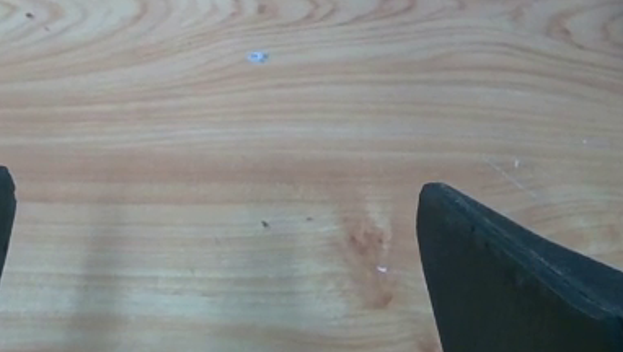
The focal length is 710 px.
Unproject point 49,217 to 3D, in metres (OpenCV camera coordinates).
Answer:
(-0.083, 0.013, 0.216)

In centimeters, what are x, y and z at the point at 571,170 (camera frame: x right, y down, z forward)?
(8.3, -0.3, 24.1)

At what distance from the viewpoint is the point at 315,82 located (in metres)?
0.244

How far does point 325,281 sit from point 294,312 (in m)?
0.013

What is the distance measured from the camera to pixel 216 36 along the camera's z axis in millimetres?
248

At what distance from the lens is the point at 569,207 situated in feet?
0.773

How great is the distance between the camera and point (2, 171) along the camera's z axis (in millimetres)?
135

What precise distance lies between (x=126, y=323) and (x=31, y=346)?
28mm

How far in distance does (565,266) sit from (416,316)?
0.116m

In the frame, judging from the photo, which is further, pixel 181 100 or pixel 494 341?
pixel 181 100

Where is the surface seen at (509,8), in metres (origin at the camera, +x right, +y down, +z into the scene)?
(0.072, -0.062, 0.265)

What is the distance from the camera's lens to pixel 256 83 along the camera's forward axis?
0.794ft

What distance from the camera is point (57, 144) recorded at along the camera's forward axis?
0.741 ft

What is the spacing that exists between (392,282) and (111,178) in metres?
0.093

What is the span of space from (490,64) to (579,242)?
2.61 inches

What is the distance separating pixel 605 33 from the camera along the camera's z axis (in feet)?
0.865

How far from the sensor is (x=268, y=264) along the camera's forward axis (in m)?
0.218

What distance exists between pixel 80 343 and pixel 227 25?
0.119 meters

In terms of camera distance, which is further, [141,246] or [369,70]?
[369,70]

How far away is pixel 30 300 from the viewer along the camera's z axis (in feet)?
0.675

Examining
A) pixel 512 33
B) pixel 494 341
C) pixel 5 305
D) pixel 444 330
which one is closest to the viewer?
pixel 494 341

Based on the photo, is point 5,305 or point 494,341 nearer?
point 494,341

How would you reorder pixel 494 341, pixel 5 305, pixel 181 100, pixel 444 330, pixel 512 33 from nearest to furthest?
1. pixel 494 341
2. pixel 444 330
3. pixel 5 305
4. pixel 181 100
5. pixel 512 33
